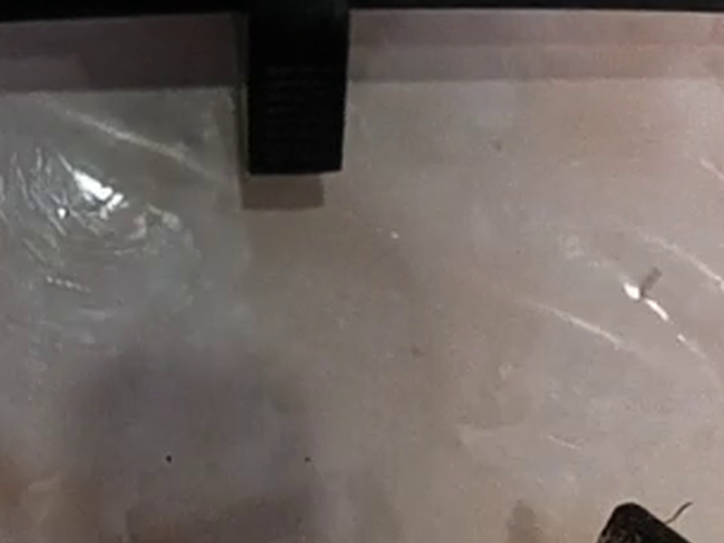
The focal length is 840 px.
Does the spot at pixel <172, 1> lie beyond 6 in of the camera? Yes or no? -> no
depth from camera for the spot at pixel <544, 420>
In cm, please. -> It's about 14.0 cm away.
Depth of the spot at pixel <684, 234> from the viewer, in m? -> The camera is 0.149 m from the spot at pixel <684, 234>.
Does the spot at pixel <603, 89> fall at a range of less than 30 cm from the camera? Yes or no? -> yes
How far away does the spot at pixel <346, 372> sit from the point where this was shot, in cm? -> About 13.2 cm.
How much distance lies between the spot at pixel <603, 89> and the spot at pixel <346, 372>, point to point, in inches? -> Somewhere around 2.7 in.
